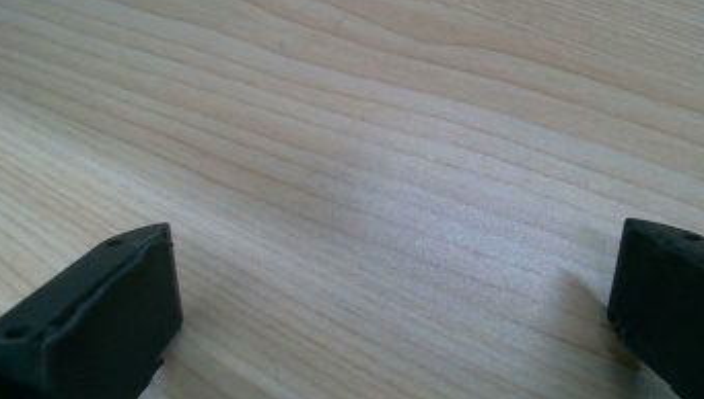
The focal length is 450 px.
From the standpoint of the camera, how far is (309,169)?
11.8cm

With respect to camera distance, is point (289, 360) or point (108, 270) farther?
point (289, 360)

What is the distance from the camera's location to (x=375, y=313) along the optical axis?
3.97 inches

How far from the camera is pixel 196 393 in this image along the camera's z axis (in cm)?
9.3

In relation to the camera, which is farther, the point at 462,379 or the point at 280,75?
the point at 280,75

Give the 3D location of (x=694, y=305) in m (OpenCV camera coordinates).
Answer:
(0.052, 0.016, 0.067)

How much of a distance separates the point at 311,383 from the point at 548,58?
114 mm

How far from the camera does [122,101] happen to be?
0.426 feet

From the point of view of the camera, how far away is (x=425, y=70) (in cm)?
13.3

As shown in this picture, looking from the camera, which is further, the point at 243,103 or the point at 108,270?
the point at 243,103

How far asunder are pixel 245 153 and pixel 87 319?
7.0 cm

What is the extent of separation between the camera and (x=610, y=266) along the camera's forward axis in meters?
0.106

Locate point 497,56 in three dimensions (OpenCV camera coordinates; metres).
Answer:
(0.044, -0.043, 0.135)

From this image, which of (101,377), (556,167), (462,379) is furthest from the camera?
(556,167)

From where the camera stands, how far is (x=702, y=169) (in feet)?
0.382

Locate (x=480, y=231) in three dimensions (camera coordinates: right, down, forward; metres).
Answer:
(0.032, 0.008, 0.110)

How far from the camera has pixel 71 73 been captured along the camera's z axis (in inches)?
5.33

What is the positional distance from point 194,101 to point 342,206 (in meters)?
0.055

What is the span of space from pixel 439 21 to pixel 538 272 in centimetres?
8.4

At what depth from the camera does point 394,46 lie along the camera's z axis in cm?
13.8

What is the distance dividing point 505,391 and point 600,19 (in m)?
0.119

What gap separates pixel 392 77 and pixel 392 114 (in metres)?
0.013

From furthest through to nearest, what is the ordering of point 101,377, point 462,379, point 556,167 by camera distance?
point 556,167 → point 462,379 → point 101,377
